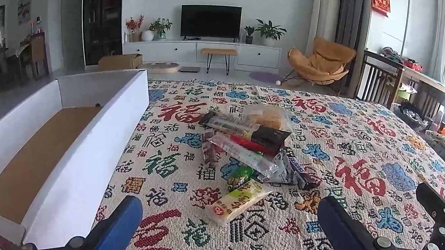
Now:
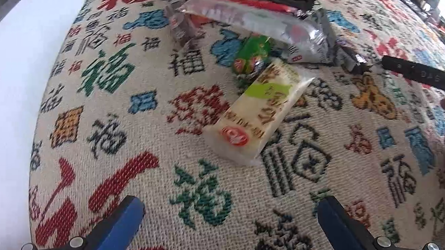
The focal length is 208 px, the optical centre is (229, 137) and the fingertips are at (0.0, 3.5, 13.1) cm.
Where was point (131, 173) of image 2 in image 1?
[166, 216]
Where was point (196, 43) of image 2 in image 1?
[213, 163]
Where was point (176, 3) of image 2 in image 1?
[208, 133]
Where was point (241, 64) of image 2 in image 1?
[231, 180]
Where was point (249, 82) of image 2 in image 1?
[233, 189]
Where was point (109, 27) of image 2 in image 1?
[165, 135]
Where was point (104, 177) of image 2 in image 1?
[151, 214]
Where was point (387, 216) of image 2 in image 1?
out of view
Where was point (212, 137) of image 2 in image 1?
[208, 209]
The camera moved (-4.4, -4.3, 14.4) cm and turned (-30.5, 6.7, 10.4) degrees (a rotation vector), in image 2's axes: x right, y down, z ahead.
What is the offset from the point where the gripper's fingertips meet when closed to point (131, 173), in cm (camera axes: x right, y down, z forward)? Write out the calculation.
Match in image 1: (166, 216)
Lens distortion: too large to triangulate
Depth ~ 12.2 cm
Right of the camera ~ -6.3 cm
Down from the camera ~ 2.3 cm
From the fingertips = (right, down, depth) - fingertips = (-6.3, 2.3, 12.2) - (0.0, 3.5, 13.1) = (-6.3, -1.2, -0.9) cm
Between the fingers? no
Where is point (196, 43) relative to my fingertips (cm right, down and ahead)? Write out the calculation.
Match in image 1: (213, 163)
Lens distortion: too large to triangulate
Depth ~ 16.8 cm
Right of the camera ~ -2.9 cm
Down from the camera ~ -8.4 cm
From the fingertips = (right, down, depth) - fingertips = (-2.9, -8.4, 16.8) - (0.0, 3.5, 13.1) = (-2.9, -11.9, 3.7) cm
Between the fingers? no
